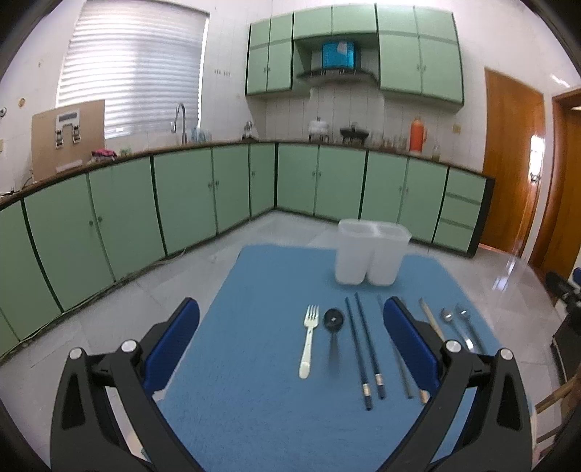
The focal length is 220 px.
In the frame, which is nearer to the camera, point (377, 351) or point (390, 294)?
point (377, 351)

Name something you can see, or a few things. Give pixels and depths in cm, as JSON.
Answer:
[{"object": "blue mat", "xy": [254, 406], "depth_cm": 22.0}, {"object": "white two-compartment holder", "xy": [370, 256], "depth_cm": 43.6}, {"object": "black spoon", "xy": [332, 322], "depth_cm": 35.3}, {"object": "cream fork", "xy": [309, 339], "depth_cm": 33.1}]

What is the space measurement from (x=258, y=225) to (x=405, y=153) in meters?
1.476

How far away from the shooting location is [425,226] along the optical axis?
171.3 cm

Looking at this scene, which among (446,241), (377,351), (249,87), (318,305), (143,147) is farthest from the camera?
(249,87)

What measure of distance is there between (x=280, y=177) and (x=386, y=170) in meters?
1.078

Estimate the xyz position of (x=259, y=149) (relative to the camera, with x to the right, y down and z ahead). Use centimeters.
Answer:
(-30.4, -84.2, 196.0)

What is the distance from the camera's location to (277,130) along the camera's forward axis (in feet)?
8.738

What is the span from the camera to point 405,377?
25.1cm

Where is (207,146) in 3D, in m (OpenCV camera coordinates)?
(-0.604, -0.663, 1.424)

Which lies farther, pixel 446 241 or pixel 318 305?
pixel 446 241

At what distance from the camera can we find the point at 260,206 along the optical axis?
2.205 meters

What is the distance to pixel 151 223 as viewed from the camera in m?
1.210

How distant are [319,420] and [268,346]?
0.469ft

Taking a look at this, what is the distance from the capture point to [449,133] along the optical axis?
1.693 metres

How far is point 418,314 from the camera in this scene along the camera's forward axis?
1.224ft

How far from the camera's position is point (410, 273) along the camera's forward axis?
1.660 ft

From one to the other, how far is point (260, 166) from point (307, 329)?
192.0 cm
